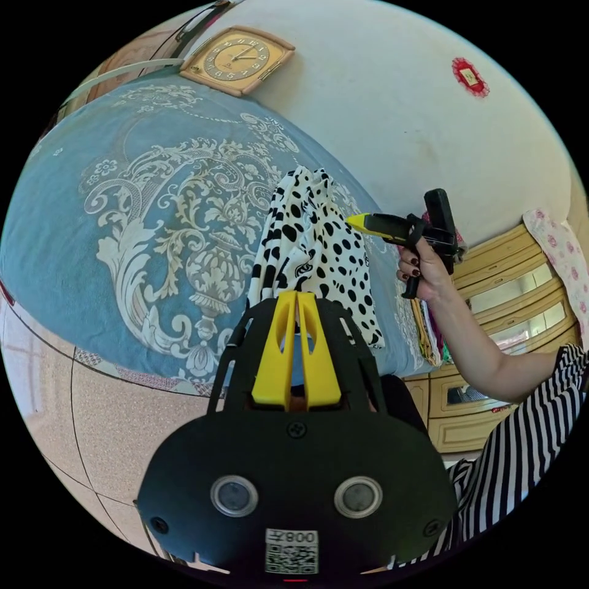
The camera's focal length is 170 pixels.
Which lies at a shorter distance from the camera: the surface at (424, 318) or the surface at (241, 157)? -> the surface at (241, 157)
Which lies at a shorter distance from the camera: the surface at (153, 280) or the surface at (397, 208)? -> the surface at (153, 280)
Which lies at a shorter distance from the camera: the surface at (426, 332) or the surface at (169, 230)? -> the surface at (169, 230)
Looking at this photo, what's the depth of the surface at (227, 257)? -> 0.228 meters
Distance of the surface at (426, 332) relative to the surface at (397, 208)? -> 1.000 meters
Estimate the distance that separates the surface at (241, 157) and the surface at (169, 230). -> 0.294 meters
